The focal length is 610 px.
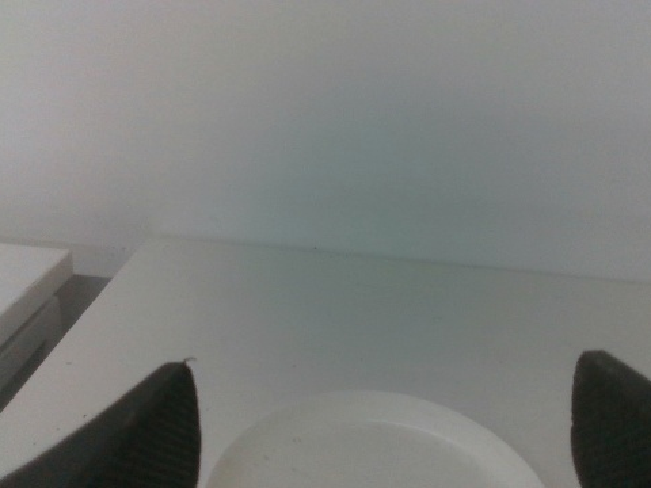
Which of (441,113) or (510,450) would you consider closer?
(510,450)

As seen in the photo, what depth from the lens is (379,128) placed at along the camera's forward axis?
60.4 cm

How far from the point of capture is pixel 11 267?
1.937 feet

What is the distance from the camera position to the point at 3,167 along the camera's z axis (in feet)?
2.16

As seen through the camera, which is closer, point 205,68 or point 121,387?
point 121,387

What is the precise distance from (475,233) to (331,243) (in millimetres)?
154

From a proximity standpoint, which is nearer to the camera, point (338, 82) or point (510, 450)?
point (510, 450)

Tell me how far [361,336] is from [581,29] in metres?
0.34

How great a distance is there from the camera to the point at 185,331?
0.50 m

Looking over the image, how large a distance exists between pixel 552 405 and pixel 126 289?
1.219 feet

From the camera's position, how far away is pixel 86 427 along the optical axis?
3.73 inches

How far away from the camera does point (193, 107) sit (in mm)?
613

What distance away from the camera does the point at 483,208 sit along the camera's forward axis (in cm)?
63.0

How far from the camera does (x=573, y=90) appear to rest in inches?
22.58

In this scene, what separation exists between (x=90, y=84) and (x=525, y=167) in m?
0.43

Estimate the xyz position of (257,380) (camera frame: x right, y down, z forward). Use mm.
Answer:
(-49, 99, 450)

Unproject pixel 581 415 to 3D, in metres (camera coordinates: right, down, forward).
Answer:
(0.048, 0.032, 0.112)

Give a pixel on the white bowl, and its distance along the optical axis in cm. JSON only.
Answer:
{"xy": [366, 441], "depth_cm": 39.6}
